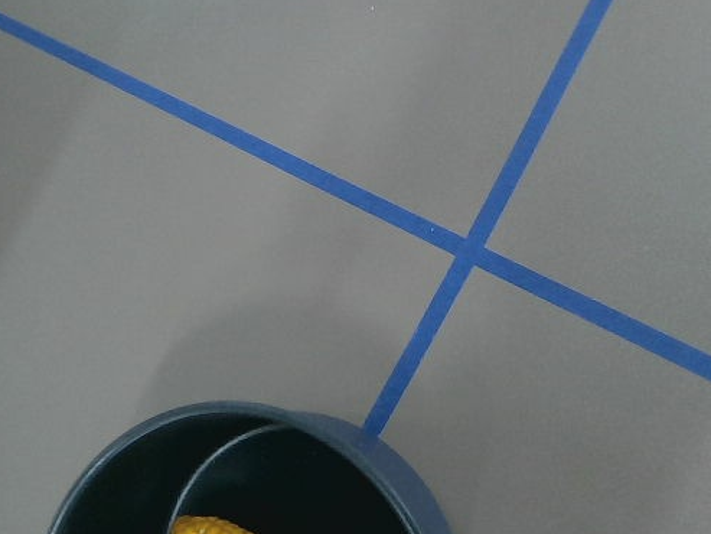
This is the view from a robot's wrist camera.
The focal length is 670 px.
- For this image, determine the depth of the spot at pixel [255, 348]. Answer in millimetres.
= 355
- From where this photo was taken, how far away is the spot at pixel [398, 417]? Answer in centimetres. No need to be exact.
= 33
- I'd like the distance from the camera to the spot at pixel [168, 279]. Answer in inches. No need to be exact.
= 15
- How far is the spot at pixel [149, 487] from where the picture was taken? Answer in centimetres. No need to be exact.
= 32
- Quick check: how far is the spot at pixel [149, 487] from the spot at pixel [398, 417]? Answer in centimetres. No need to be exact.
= 13
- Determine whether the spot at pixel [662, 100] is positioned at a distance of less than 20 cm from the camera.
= no
